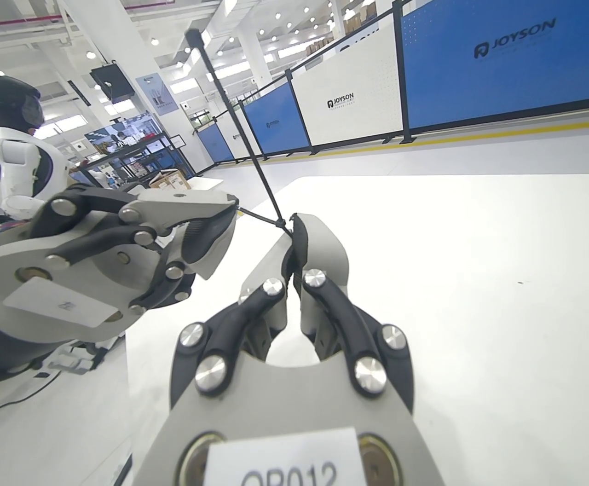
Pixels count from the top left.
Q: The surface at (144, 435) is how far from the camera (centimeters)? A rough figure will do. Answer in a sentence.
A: In this image, the depth of the surface at (144, 435) is roughly 22 centimeters.
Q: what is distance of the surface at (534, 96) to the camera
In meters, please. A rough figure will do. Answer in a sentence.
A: Relative to the camera, the surface at (534, 96) sits at a depth of 1.31 meters.
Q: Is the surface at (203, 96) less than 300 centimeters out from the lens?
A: Nope.
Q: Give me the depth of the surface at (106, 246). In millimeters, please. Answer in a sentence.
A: The z-distance from the camera to the surface at (106, 246) is 125 millimeters.
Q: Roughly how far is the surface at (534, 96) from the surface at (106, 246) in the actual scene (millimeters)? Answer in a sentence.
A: From the surface at (534, 96) to the surface at (106, 246) it is 2149 millimeters.
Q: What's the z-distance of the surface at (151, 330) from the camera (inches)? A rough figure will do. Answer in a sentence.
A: From the lens, the surface at (151, 330) is about 14 inches away.
